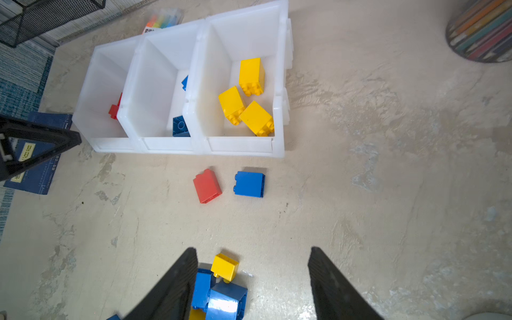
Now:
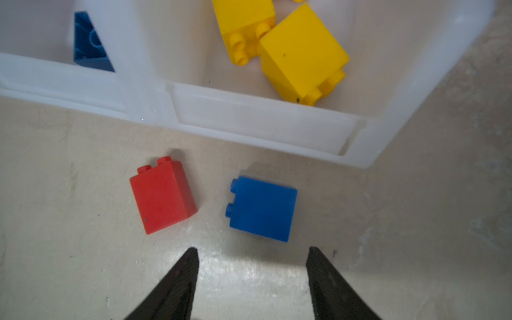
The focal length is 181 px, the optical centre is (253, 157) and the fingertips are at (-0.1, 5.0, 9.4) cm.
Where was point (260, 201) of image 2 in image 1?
[247, 180]
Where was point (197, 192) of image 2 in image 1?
[221, 184]
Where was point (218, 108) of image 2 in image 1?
[224, 142]
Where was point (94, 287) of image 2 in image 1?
[176, 238]
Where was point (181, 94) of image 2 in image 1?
[211, 140]
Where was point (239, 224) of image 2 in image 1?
[239, 192]
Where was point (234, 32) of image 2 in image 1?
[230, 115]
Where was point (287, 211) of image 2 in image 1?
[259, 183]
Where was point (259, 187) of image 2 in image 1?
[246, 174]
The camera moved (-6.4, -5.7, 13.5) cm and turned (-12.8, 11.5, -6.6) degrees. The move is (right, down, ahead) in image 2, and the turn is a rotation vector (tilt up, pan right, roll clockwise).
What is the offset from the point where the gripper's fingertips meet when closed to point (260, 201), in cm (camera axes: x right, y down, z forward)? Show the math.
In image 1: (247, 180)
Lens distortion: small
Corrected for the turn = (247, 180) rotated by (12.8, -11.5, 6.6) degrees = (210, 136)
Disparity in y = 136 − 201 = -65 px
Pixels from centre = 136 − 157 = -21 px
Depth = (focal length × move down − pixels from centre × move ahead) ÷ disparity = (181 × (-5.7) − (-21) × 13.5) ÷ (-65) = (-1031.7 − (-283.5)) ÷ (-65) = -748.2 ÷ (-65) = 11.5 cm
Right of the camera ≈ 0.4 cm
Down from the camera ≈ 2.6 cm
From the fingertips = (right, down, depth) − fingertips = (0.4, 2.6, 11.5) − (-0.1, 5.0, 9.4) = (0.5, -2.4, 2.1) cm
Between the fingers? no
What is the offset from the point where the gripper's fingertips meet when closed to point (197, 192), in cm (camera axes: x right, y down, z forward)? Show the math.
In image 1: (221, 184)
Lens distortion: small
Corrected for the turn = (221, 184) rotated by (12.8, -11.5, 6.6) degrees = (181, 137)
Disparity in y = 137 − 192 = -55 px
Pixels from centre = 137 − 157 = -20 px
Depth = (focal length × move down − pixels from centre × move ahead) ÷ disparity = (181 × (-5.7) − (-20) × 13.5) ÷ (-55) = (-1031.7 − (-270)) ÷ (-55) = -761.7 ÷ (-55) = 13.8 cm
Right of the camera ≈ -4.3 cm
Down from the camera ≈ 2.5 cm
From the fingertips = (right, down, depth) − fingertips = (-4.3, 2.5, 13.8) − (-0.1, 5.0, 9.4) = (-4.2, -2.5, 4.4) cm
Between the fingers? no
